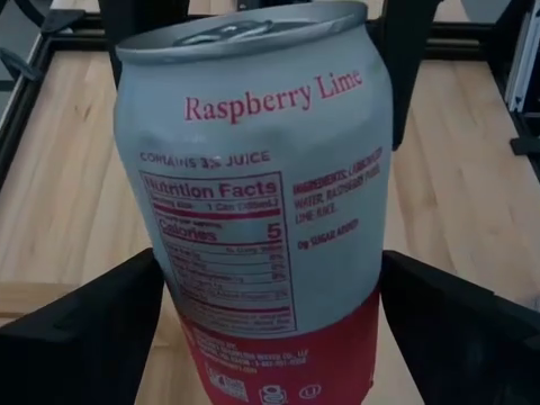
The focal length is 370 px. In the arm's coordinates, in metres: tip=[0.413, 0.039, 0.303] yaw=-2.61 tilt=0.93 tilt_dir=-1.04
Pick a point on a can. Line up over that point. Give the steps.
Can: at (252, 122)
Going straight down, the gripper lands at: (280, 269)
Gap right in the image ≈ -0.009 m
Gap up in the image ≈ -0.001 m
Image right, in the arm's axes = (cos(yaw), sin(yaw)) = (cos(-2.61), sin(-2.61)) = (-0.862, -0.507)
Image up, in the arm's axes = (-sin(yaw), cos(yaw)) = (0.507, -0.862)
Move = gap right × image right + gap up × image up = -0.009 × (-0.862, -0.507) + (-0.001) × (0.507, -0.862) = (0.007, 0.005) m
Goal = tip + move = (0.413, 0.039) + (0.007, 0.005) = (0.420, 0.044) m
Length of the move = √(0.007² + 0.005²) = 0.009 m
Lined up before the move (within 0.02 m)? 0.009 < 0.02, so yes
